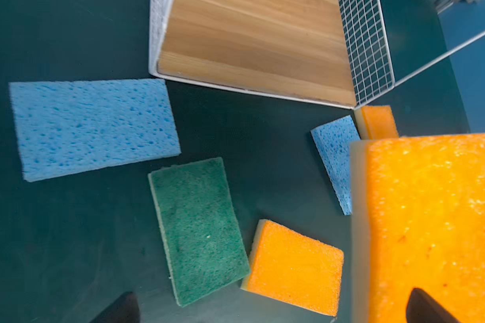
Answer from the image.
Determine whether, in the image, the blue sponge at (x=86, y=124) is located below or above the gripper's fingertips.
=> above
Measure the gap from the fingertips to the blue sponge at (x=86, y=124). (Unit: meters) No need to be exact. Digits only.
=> 0.22
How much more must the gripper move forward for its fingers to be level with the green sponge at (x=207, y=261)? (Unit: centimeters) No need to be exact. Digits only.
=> 11
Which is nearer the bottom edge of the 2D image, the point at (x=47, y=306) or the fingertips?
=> the point at (x=47, y=306)
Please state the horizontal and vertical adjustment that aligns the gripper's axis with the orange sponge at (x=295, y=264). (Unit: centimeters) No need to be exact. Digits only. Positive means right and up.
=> 2, -16
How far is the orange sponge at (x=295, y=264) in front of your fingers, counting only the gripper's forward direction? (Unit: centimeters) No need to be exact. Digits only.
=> 13
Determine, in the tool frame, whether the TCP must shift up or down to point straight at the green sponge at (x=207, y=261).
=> down
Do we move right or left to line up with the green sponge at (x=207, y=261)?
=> left
